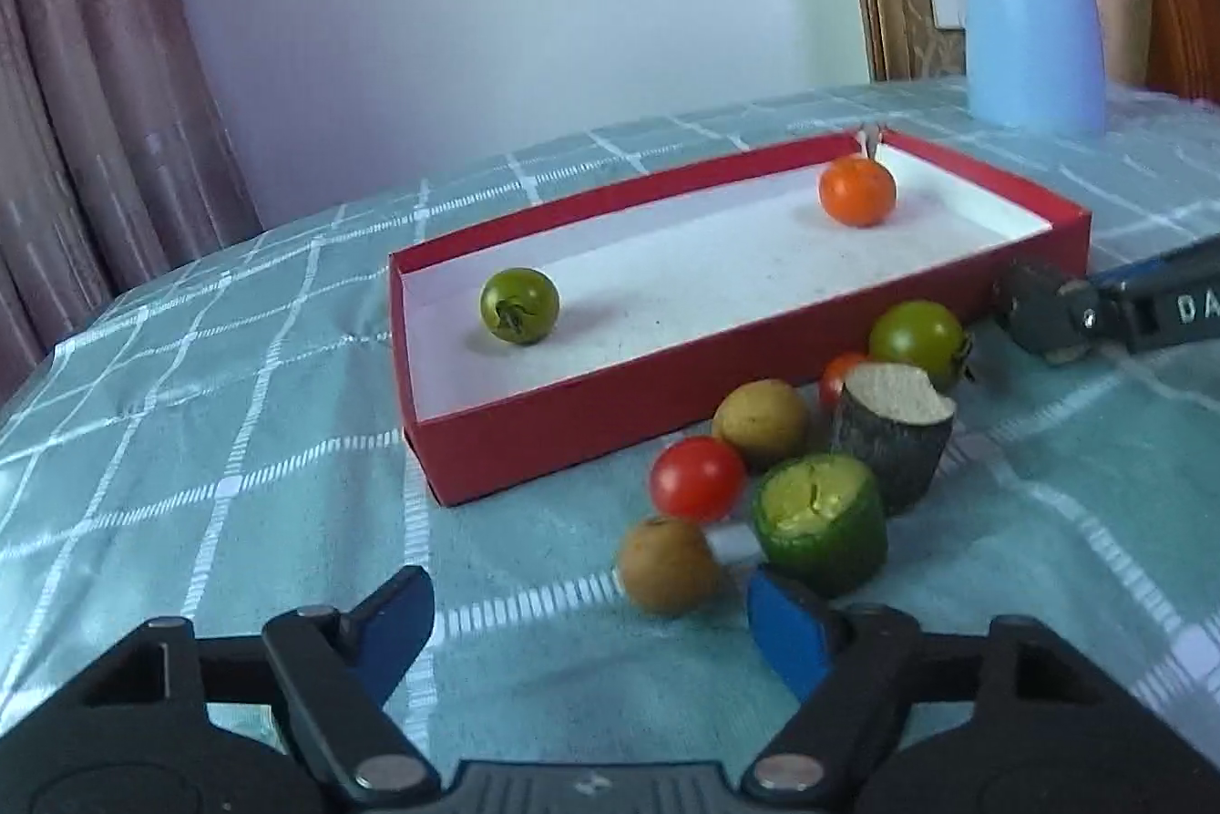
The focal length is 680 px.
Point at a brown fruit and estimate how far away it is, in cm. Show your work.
Pixel: (668, 570)
Edge pixels: (644, 521), (688, 611)
Apparent span = √((688 - 644)² + (611 - 521)²) = 100 px
Real span ≈ 2.5 cm
Depth = focal length × real span / apparent span = 680 × 2.5 / 100 = 17.0 cm
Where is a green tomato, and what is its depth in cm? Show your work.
Pixel: (517, 303)
Edge pixels: (479, 306), (558, 306)
Apparent span = 558 - 479 = 79 px
Real span ≈ 3.5 cm
Depth = focal length × real span / apparent span = 680 × 3.5 / 79 = 30.1 cm
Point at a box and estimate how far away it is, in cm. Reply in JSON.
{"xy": [709, 278], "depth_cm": 33.0}
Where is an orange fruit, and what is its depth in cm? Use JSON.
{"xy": [856, 187], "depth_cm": 33.8}
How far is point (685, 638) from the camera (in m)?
0.161
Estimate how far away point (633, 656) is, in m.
0.159
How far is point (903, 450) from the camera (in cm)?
17.2
